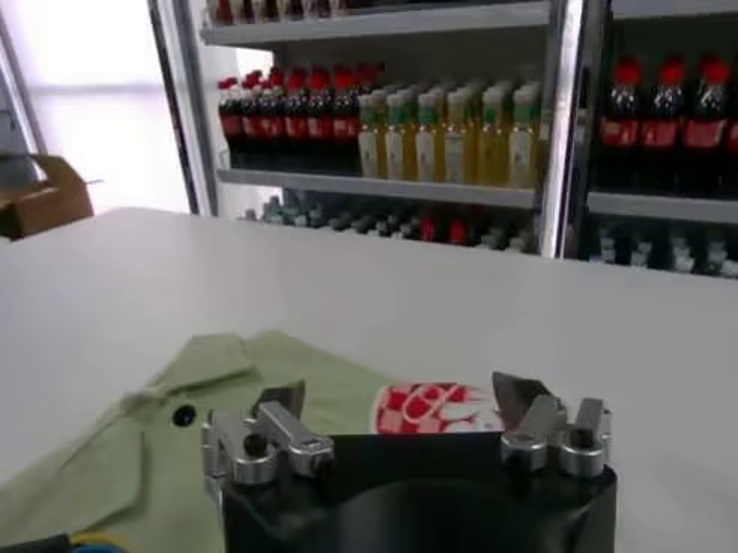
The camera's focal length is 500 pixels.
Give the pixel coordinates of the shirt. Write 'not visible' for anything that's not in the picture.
[130, 453]
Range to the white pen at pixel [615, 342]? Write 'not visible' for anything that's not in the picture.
not visible
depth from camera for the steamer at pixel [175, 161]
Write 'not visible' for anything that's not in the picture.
not visible
